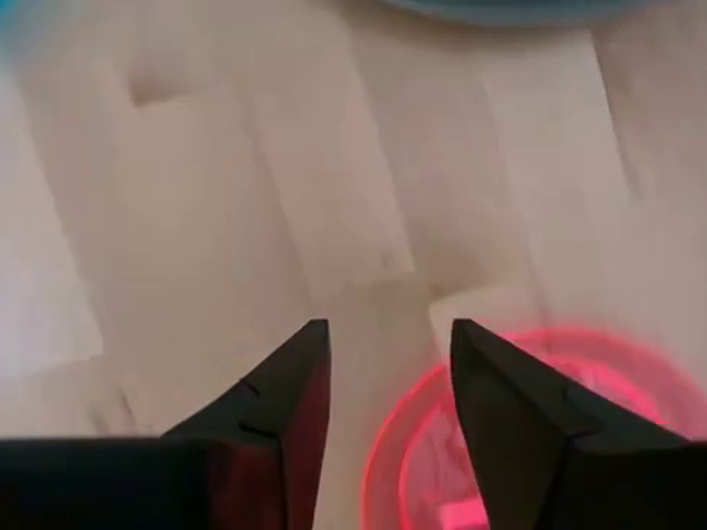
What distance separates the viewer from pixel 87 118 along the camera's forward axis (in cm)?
20.2

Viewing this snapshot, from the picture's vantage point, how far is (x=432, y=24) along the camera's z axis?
0.628 ft

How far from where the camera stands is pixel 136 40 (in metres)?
0.198

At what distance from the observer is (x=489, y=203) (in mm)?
197

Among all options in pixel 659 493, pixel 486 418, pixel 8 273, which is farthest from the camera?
pixel 8 273

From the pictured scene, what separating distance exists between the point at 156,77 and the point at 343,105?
80 millimetres

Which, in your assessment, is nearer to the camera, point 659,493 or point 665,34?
point 659,493

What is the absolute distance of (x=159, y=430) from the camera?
0.703 feet

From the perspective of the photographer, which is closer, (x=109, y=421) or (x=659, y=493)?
(x=659, y=493)

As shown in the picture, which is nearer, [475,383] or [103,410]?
[475,383]

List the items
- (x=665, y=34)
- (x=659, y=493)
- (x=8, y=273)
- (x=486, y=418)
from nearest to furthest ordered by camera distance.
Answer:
(x=659, y=493) < (x=486, y=418) < (x=665, y=34) < (x=8, y=273)

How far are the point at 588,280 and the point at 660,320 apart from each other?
0.034 m

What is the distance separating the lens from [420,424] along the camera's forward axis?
208mm

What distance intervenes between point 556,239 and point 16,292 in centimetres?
23.6

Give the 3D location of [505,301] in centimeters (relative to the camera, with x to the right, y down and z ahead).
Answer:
(6.4, 1.5, 20.1)

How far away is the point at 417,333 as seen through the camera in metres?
0.204

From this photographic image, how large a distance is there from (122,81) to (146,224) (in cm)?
6.1

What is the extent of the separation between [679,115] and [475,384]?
6.52 inches

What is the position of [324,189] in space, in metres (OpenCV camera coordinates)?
(-0.012, -0.032, 0.200)

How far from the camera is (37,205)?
0.207 metres

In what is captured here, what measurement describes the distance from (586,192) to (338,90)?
4.33 inches

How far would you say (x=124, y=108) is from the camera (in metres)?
0.201

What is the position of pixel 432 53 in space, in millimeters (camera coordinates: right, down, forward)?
(32, -85, 193)
